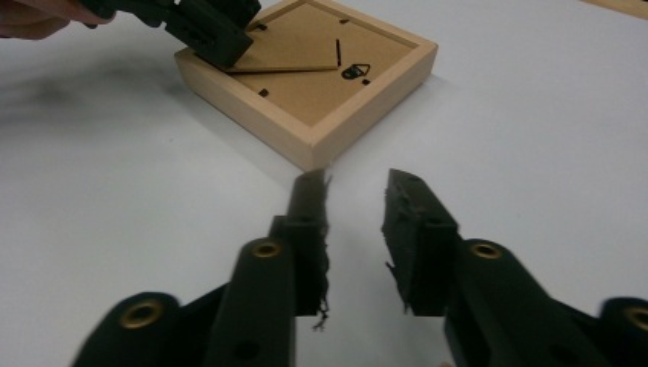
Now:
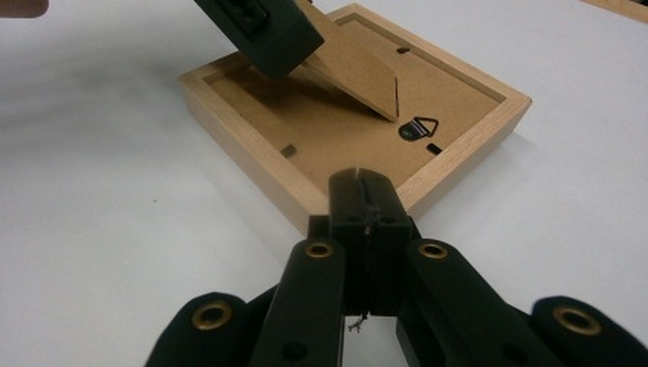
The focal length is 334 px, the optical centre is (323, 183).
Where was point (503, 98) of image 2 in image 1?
[416, 45]
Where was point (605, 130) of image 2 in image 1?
[505, 69]
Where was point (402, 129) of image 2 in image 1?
[344, 72]
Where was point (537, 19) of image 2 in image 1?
out of view
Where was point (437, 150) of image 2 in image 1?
[368, 83]
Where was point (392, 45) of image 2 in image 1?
[335, 18]
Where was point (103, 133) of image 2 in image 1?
[122, 102]
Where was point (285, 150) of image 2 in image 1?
[261, 92]
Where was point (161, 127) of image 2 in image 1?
[166, 94]
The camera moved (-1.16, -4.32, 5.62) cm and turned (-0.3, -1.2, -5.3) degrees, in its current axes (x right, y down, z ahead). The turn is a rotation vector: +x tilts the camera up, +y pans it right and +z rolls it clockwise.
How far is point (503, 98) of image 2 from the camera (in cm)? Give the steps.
Match in image 1: (416, 45)
Lens distortion: small
With the camera's turn undone = (416, 45) rotated by (0.3, 1.2, 5.3) degrees = (436, 52)
Shift in x = 436 - 503 = -67 px
Pixels from centre = 436 - 323 = 113 px
Depth = (focal length × move right - pixels from centre × move ahead) / shift = (334 × (-1.16) - 113 × 5.62) / (-67) = (-387.44 - 635.06) / (-67) = -1022.5 / (-67) = 15.3 cm
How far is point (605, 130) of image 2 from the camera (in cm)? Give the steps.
Match in image 1: (505, 69)
Lens distortion: small
With the camera's turn undone = (505, 69) rotated by (0.3, 1.2, 5.3) degrees = (525, 84)
Shift in x = 525 - 605 = -80 px
Pixels from centre = 525 - 323 = 202 px
Depth = (focal length × move right - pixels from centre × move ahead) / shift = (334 × (-1.16) - 202 × 5.62) / (-80) = (-387.44 - 1135.24) / (-80) = -1522.68 / (-80) = 19.0 cm
